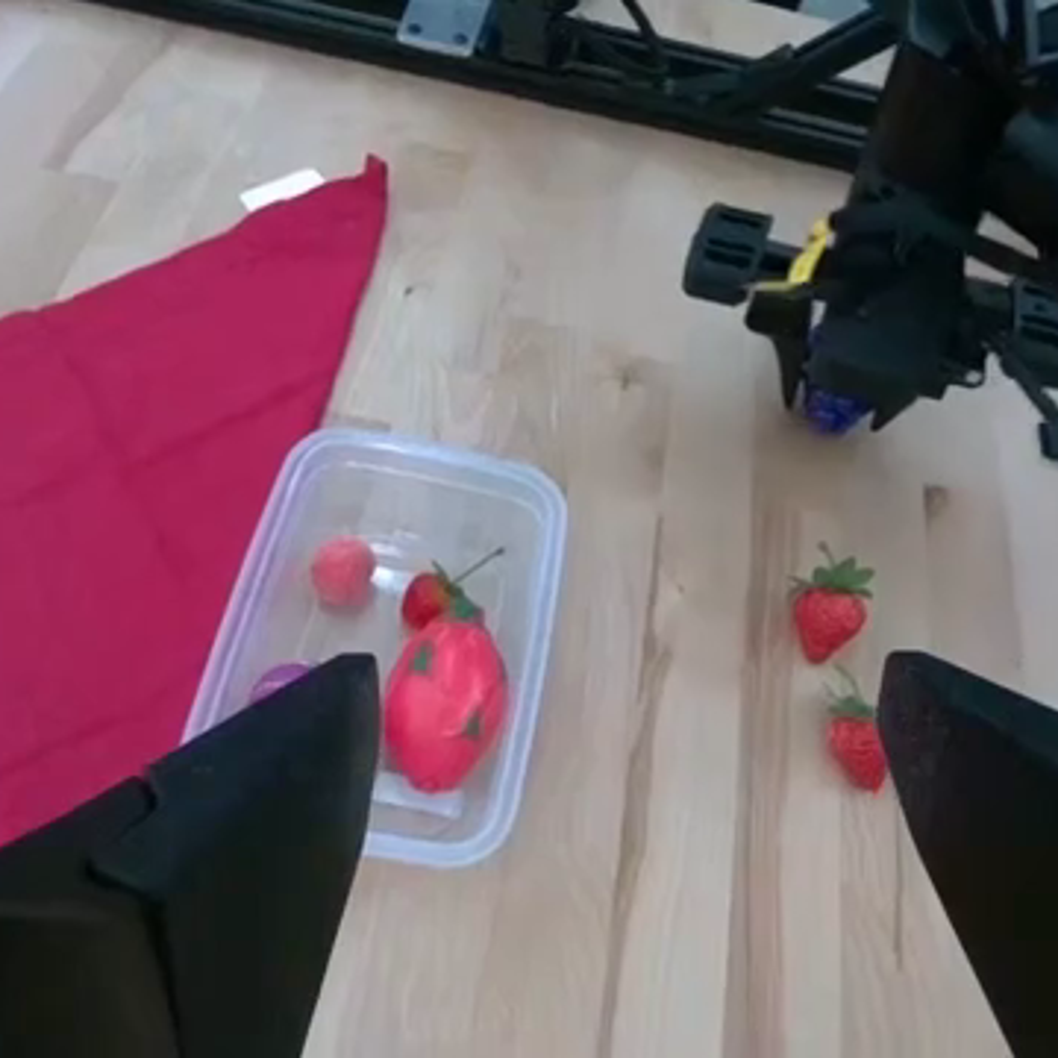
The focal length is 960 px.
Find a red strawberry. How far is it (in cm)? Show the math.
Pixel: (827, 603)
Opposite edges: (822, 661), (835, 559)
Apparent size = √((835 - 822)² + (661 - 559)²) = 103 px
Real size ≈ 4.8 cm
Distance from the camera = focal length × real size / apparent size = 960 × 4.8 / 103 = 44.7 cm
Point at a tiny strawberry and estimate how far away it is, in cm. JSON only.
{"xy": [436, 598], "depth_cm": 40.0}
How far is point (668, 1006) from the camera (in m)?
0.361
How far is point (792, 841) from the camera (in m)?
0.401
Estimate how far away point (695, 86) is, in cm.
62.9
